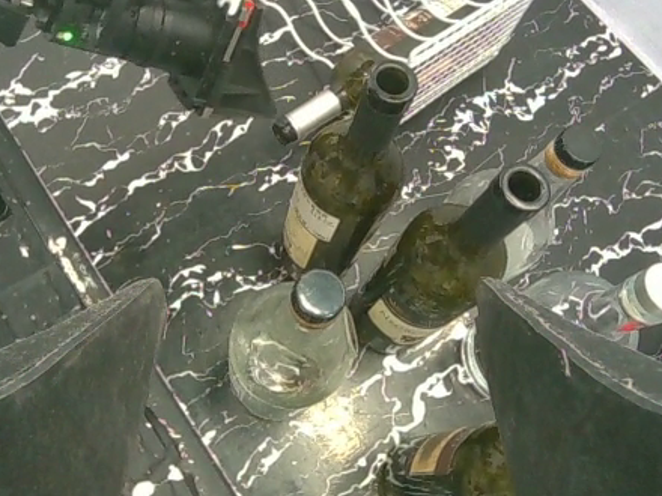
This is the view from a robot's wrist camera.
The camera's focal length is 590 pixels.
### How much is the width of the black cap located at column 580, row 143? Tell me briefly.
Around 2.6 cm, I'd say.

### Estimate the distance between the camera and the wine bottle located at column 351, row 172. Tell me briefly.
Approximately 38.9 cm.

### How far does the camera sit from the black cap located at column 580, row 143? Tell me briefly.
37.4 cm from the camera.

### Along the viewing direction, how far away is the dark bottle located at column 446, row 481? Answer in a sentence.
The depth is 36.5 cm.

